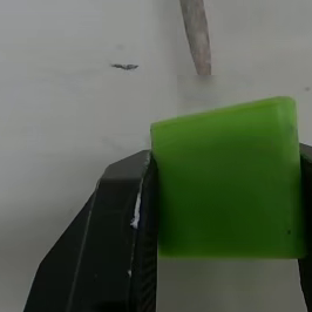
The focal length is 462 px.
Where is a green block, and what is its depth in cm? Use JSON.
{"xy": [226, 181], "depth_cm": 8.4}
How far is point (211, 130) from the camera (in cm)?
8.6
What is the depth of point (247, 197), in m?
0.083
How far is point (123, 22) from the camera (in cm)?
11.0
